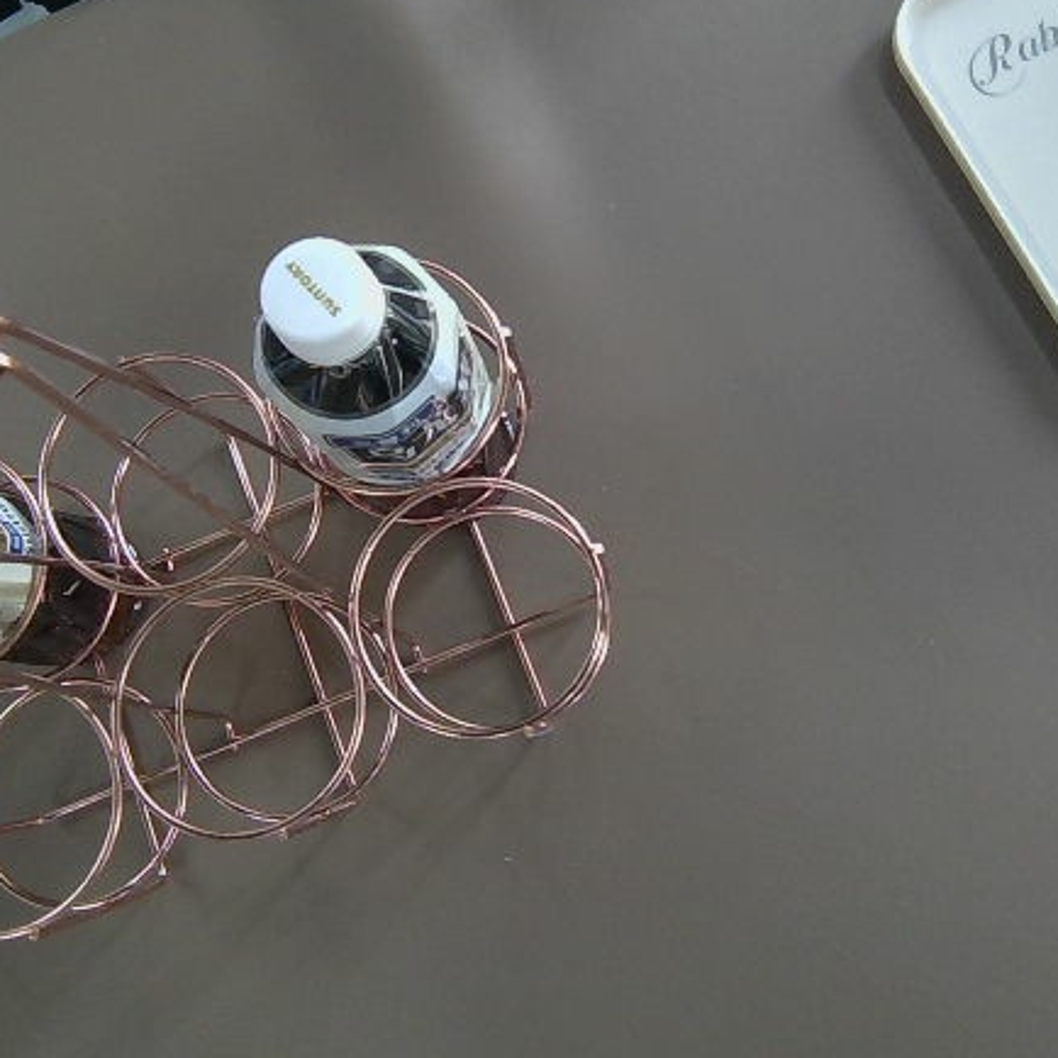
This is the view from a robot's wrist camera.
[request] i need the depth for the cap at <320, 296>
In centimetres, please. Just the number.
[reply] 29.4
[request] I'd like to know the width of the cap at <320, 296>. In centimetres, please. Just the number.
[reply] 2.9
